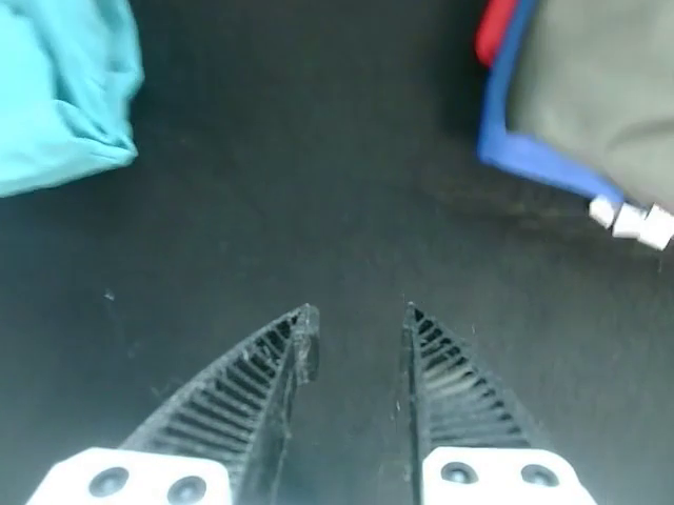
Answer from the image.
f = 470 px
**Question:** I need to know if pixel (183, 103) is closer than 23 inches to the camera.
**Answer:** Yes

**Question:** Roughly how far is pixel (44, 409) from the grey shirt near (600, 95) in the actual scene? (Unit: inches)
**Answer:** 13.1 inches

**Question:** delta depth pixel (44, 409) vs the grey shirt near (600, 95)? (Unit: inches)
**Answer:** 2.6 inches

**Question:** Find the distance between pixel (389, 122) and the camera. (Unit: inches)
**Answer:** 11.2 inches

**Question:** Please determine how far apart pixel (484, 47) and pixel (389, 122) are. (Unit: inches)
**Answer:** 2.6 inches

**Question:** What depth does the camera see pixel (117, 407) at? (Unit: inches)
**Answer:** 10.8 inches

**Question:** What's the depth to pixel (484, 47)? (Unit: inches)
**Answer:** 10.5 inches

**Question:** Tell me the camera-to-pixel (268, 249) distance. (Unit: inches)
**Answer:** 11.0 inches

